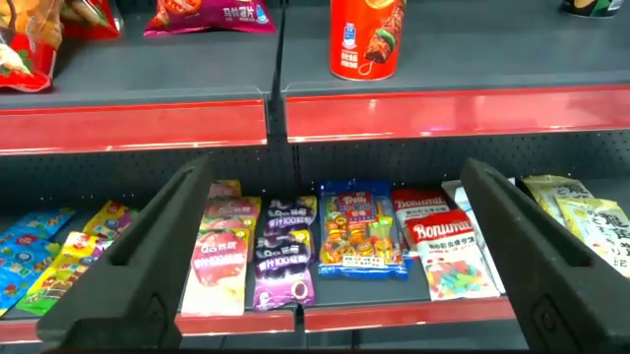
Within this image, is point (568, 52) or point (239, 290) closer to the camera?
point (568, 52)

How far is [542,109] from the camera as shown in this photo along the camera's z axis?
0.283 metres

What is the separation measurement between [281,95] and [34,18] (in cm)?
26.7

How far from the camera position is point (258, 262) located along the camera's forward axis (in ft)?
2.030

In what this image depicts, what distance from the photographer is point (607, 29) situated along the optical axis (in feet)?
1.233

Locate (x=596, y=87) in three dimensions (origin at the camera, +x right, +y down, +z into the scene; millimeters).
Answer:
(244, -84, 277)

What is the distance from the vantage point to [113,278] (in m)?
0.073

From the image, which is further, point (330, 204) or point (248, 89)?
point (330, 204)

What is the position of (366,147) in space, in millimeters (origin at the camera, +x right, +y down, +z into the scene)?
(112, -79, 694)

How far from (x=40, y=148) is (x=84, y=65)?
0.111 meters

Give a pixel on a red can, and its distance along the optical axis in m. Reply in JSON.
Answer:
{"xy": [366, 39], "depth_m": 0.273}

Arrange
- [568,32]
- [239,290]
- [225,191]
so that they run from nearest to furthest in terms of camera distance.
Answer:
1. [568,32]
2. [239,290]
3. [225,191]

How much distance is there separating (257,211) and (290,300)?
8.60 inches

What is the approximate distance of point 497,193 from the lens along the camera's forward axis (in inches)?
4.06

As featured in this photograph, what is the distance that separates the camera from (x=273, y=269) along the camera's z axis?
1.968 feet

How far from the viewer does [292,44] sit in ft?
1.232

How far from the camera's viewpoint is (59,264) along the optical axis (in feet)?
2.073

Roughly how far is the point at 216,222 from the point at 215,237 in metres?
0.045
